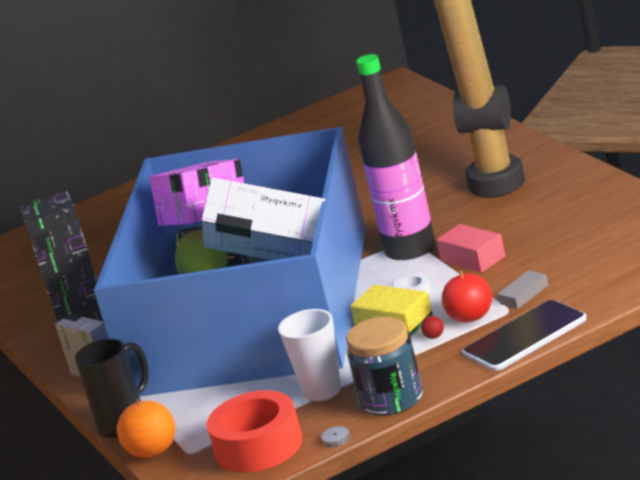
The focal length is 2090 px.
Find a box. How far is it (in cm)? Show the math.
Pixel: (259, 220)
Opposite edges: (204, 211), (314, 232)
Size in the image = √((314 - 204)² + (232 - 211)²) = 112 px
Real size ≈ 15.2 cm
Depth = focal length × real size / size in the image = 2090 × 15.2 / 112 = 283.6 cm
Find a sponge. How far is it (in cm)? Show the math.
Pixel: (393, 305)
Opposite edges: (352, 304), (431, 315)
Size in the image = √((431 - 352)² + (315 - 304)²) = 80 px
Real size ≈ 10.7 cm
Depth = focal length × real size / size in the image = 2090 × 10.7 / 80 = 279.5 cm
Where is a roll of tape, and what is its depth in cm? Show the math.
Pixel: (254, 431)
Opposite edges: (212, 442), (297, 420)
Size in the image = √((297 - 212)² + (442 - 420)²) = 88 px
Real size ≈ 10.9 cm
Depth = focal length × real size / size in the image = 2090 × 10.9 / 88 = 258.9 cm
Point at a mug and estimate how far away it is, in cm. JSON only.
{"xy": [110, 381], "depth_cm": 270.7}
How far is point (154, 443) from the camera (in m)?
2.648
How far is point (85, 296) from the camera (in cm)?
296.8
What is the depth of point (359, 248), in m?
3.040
